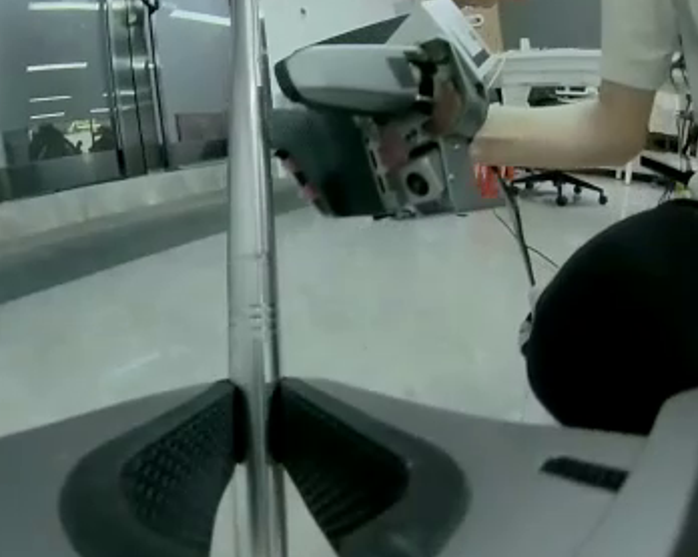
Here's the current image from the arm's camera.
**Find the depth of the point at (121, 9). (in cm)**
97.2

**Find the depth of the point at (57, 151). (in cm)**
99.5

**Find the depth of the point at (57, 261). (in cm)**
81.1

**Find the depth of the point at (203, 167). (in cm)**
167.2

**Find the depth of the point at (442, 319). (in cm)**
80.3

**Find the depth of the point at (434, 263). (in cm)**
114.5

